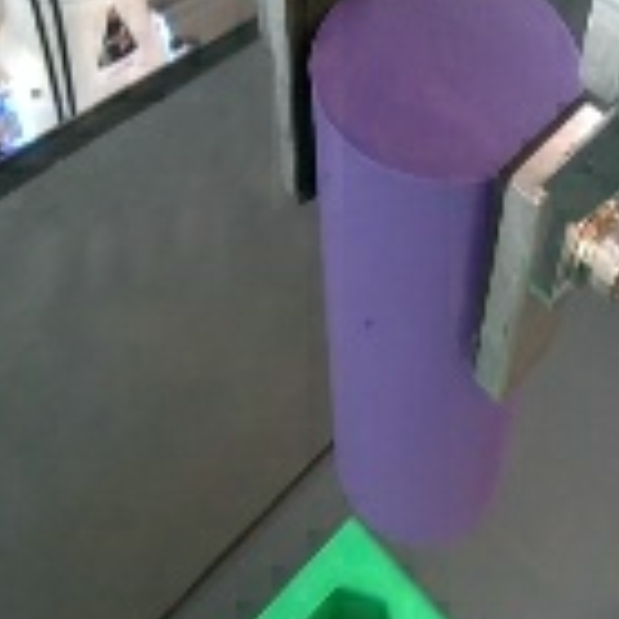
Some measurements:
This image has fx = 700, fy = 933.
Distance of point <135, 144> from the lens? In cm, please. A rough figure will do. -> 45 centimetres
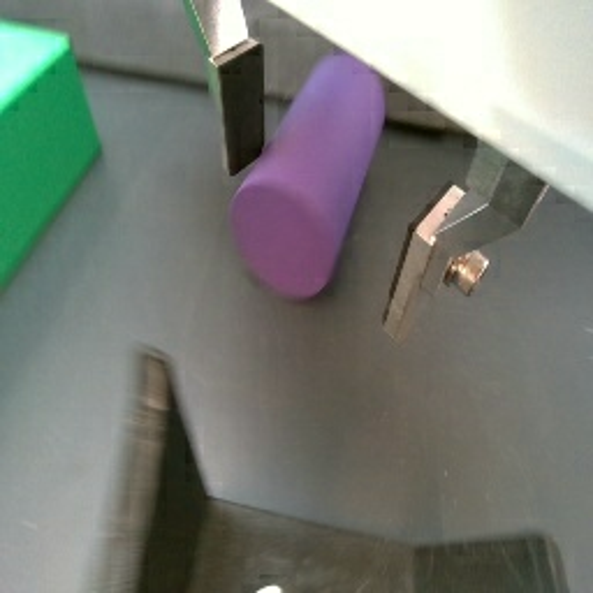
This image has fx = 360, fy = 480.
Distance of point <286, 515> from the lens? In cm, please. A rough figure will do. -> 13 centimetres
